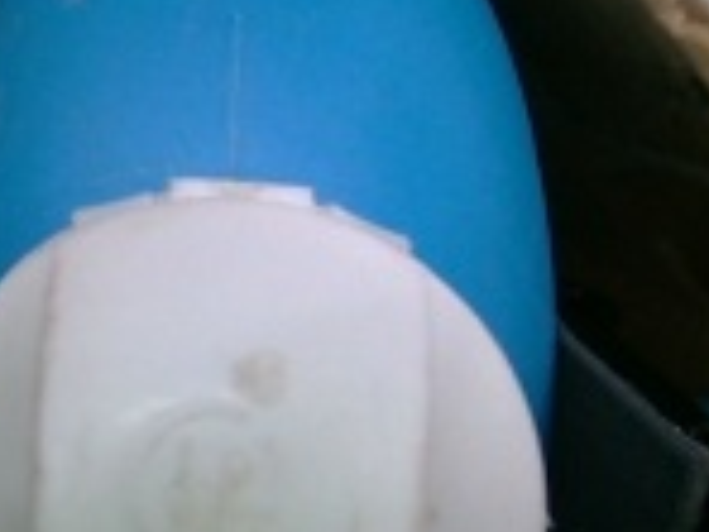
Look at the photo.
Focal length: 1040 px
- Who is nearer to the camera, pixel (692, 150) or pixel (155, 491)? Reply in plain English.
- Looks like pixel (155, 491).
